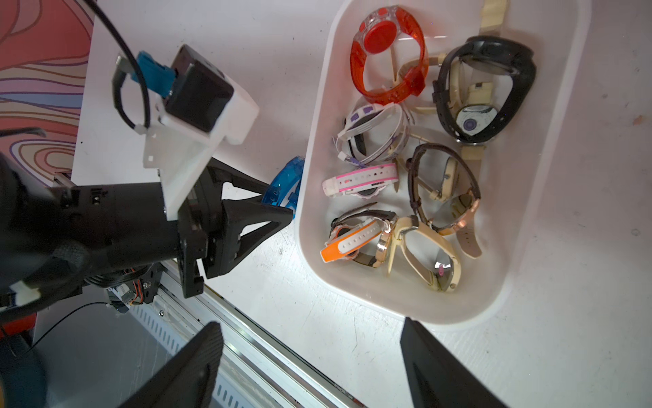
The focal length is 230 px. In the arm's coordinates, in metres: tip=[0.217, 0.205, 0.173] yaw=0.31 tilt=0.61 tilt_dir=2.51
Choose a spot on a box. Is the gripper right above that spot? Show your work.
Box: pixel (458, 311)
Going straight down, the gripper lands at: (372, 261)
Error right in the image ≈ 0.069 m
Error up in the image ≈ -0.022 m
Image right, in the arm's axes = (cos(yaw), sin(yaw)) = (cos(0.31), sin(0.31)) = (0.952, 0.305)
Image up, in the arm's axes = (-sin(yaw), cos(yaw)) = (-0.305, 0.952)
Move = error right × image right + error up × image up = 0.069 × (0.952, 0.305) + (-0.022) × (-0.305, 0.952) = (0.072, 0.000) m
Target = tip + move = (0.217, 0.205) + (0.072, 0.000) = (0.289, 0.205) m
Length of the move = √(0.072² + 0.000²) = 0.072 m
Lined up (within 0.02 m)? 0.072 ≥ 0.02, so no
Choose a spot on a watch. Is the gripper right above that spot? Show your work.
Watch: pixel (284, 184)
Going straight down, the gripper lands at: (372, 261)
Error right in the image ≈ -0.081 m
Error up in the image ≈ 0.071 m
Image right, in the arm's axes = (cos(yaw), sin(yaw)) = (cos(0.31), sin(0.31)) = (0.952, 0.305)
Image up, in the arm's axes = (-sin(yaw), cos(yaw)) = (-0.305, 0.952)
Move = error right × image right + error up × image up = -0.081 × (0.952, 0.305) + 0.071 × (-0.305, 0.952) = (-0.099, 0.043) m
Target = tip + move = (0.217, 0.205) + (-0.099, 0.043) = (0.118, 0.248) m
Length of the move = √((-0.099)² + 0.043²) = 0.108 m
Lined up (within 0.02 m)? 0.108 ≥ 0.02, so no
